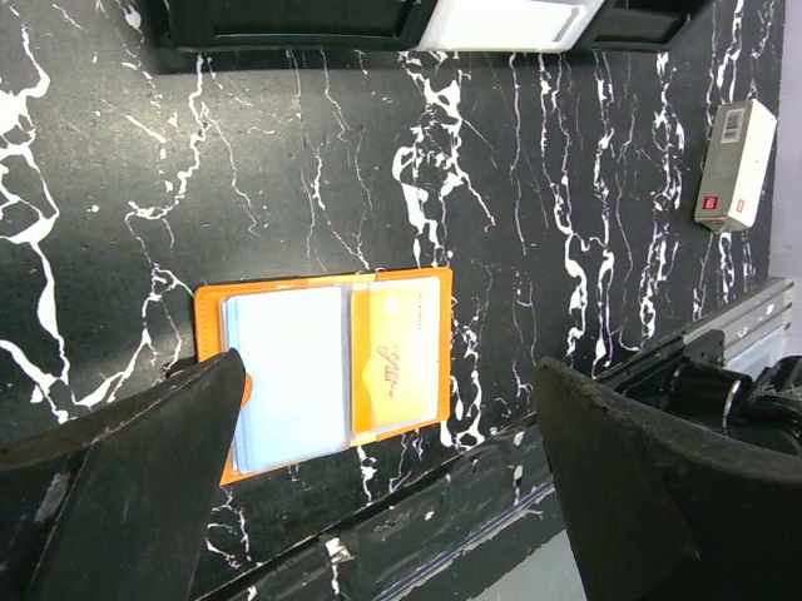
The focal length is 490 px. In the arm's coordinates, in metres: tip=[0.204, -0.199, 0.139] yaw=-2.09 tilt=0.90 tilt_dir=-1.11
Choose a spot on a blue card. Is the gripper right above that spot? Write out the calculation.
Blue card: at (290, 377)
Spot straight below the gripper: (256, 311)
Gap right in the picture ≈ 0.016 m
Gap up in the picture ≈ -0.037 m
Picture right, in the arm's axes = (cos(yaw), sin(yaw)) = (cos(-2.09), sin(-2.09)) = (-0.496, -0.868)
Picture up, in the arm's axes = (-sin(yaw), cos(yaw)) = (0.868, -0.496)
Move = gap right × picture right + gap up × picture up = 0.016 × (-0.496, -0.868) + (-0.037) × (0.868, -0.496) = (-0.040, 0.004) m
New position = tip + move = (0.204, -0.199) + (-0.040, 0.004) = (0.164, -0.195) m
Distance to move = √((-0.040)² + 0.004²) = 0.040 m
Lined up (within 0.02 m)? 0.040 ≥ 0.02, so no
